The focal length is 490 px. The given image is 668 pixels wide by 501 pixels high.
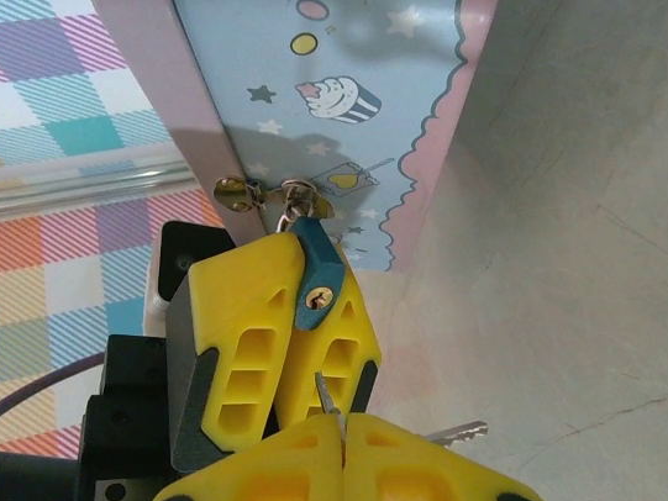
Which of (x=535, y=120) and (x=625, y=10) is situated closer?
(x=625, y=10)

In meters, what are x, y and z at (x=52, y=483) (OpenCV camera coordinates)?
(-0.116, 0.096, 0.197)

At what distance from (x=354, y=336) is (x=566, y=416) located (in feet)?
0.36

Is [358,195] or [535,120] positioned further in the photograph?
[535,120]

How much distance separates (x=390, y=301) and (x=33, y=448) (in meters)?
0.61

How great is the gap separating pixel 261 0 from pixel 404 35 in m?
0.03

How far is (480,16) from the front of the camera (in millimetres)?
89

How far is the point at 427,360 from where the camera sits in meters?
0.34

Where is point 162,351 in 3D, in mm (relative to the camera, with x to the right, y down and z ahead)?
(-65, 38, 184)

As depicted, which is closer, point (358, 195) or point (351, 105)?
point (351, 105)

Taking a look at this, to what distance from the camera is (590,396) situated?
17.9 centimetres

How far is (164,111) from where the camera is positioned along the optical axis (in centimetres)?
11.6

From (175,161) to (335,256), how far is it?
77.2 cm

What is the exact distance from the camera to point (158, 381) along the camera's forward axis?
174 mm

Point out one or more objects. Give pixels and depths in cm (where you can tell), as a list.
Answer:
- brass keyhole [325, 298]: 13.7 cm
- key [326, 395]
- counter [588, 270]: 16.8 cm

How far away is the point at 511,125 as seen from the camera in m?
0.20

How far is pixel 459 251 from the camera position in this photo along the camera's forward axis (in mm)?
262

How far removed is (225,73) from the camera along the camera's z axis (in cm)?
10.6
